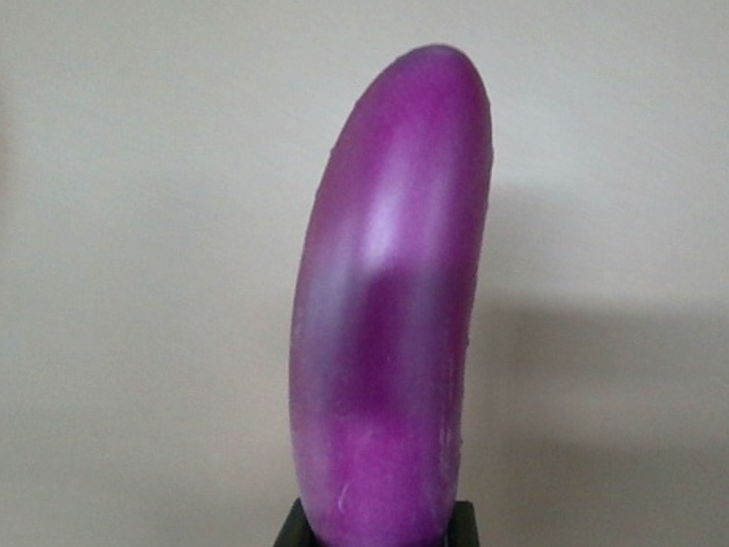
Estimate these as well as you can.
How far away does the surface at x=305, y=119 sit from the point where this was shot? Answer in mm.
The camera is 282 millimetres from the surface at x=305, y=119.
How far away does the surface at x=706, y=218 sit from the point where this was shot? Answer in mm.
The camera is 246 millimetres from the surface at x=706, y=218.
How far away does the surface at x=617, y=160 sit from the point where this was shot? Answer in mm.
The camera is 252 millimetres from the surface at x=617, y=160.
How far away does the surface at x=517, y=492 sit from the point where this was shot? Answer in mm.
The camera is 270 millimetres from the surface at x=517, y=492.
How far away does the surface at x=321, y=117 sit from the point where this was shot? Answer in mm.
The camera is 280 millimetres from the surface at x=321, y=117.
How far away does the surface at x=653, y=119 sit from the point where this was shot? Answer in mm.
The camera is 248 millimetres from the surface at x=653, y=119.
